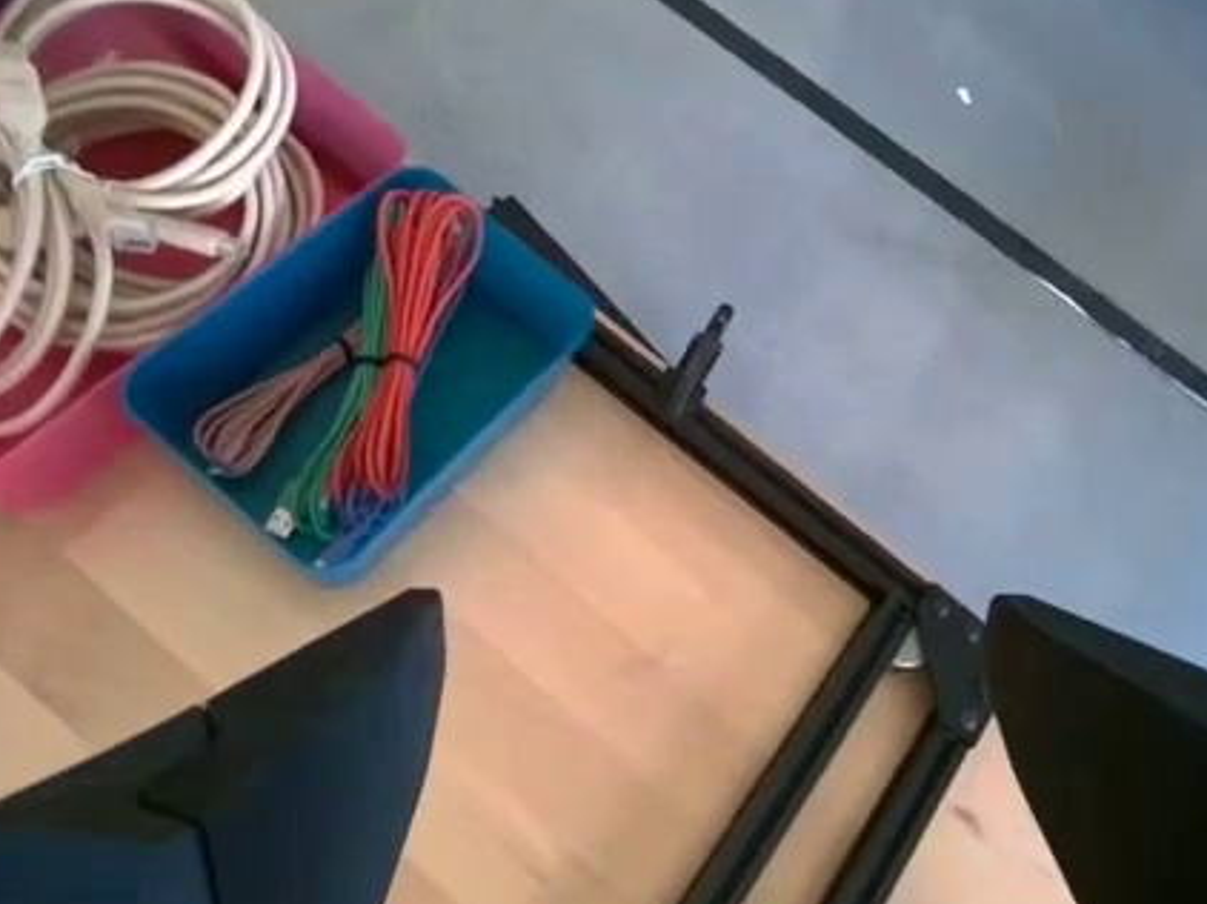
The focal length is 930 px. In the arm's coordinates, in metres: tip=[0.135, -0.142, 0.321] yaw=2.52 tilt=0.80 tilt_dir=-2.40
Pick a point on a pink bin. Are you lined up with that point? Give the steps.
Pink bin: at (21, 473)
Where the gripper would land if lowered straight down: (500, 823)
Offset right in the image ≈ -0.209 m
Offset up in the image ≈ 0.127 m
Image right, in the arm's axes = (cos(yaw), sin(yaw)) = (cos(2.52), sin(2.52)) = (-0.813, 0.582)
Image up, in the arm's axes = (-sin(yaw), cos(yaw)) = (-0.582, -0.813)
Move = offset right · image right + offset up · image up = -0.209 · (-0.813, 0.582) + 0.127 · (-0.582, -0.813) = (0.096, -0.225) m
Target = tip + move = (0.135, -0.142) + (0.096, -0.225) = (0.231, -0.367) m
Distance to move = √(0.096² + (-0.225)²) = 0.245 m
Lined up (within 0.02 m)? 0.245 ≥ 0.02, so no
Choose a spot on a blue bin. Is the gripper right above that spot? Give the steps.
Blue bin: at (521, 318)
Where the gripper would land if lowered straight down: (500, 823)
Offset right in the image ≈ -0.008 m (as if seen from straight overhead; perspective puts the point's pixel right of the landing spot)
Offset up in the image ≈ 0.248 m
Image right, in the arm's axes = (cos(yaw), sin(yaw)) = (cos(2.52), sin(2.52)) = (-0.813, 0.582)
Image up, in the arm's axes = (-sin(yaw), cos(yaw)) = (-0.582, -0.813)
Move = offset right · image right + offset up · image up = -0.008 · (-0.813, 0.582) + 0.248 · (-0.582, -0.813) = (-0.138, -0.206) m
Target = tip + move = (0.135, -0.142) + (-0.138, -0.206) = (-0.003, -0.348) m
Distance to move = √((-0.138)² + (-0.206)²) = 0.248 m
Lined up (within 0.02 m)? 0.248 ≥ 0.02, so no
